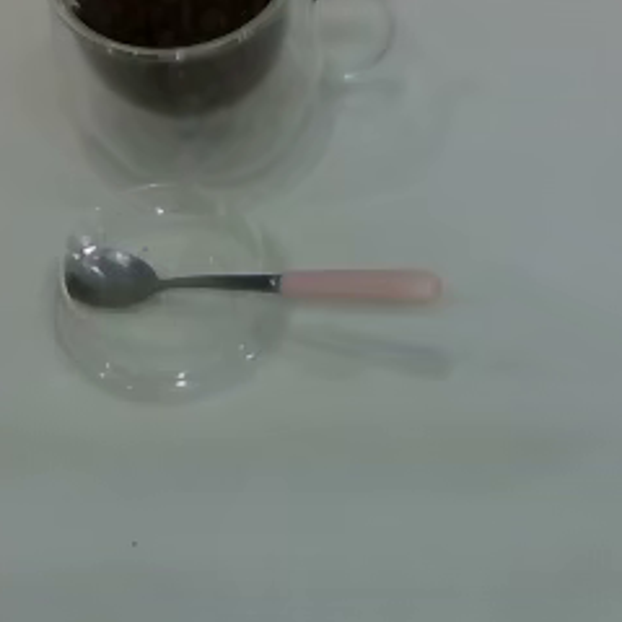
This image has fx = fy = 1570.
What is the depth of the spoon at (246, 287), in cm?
57.3
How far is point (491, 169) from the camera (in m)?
0.60
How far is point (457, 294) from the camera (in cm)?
57.5
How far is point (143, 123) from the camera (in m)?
0.58
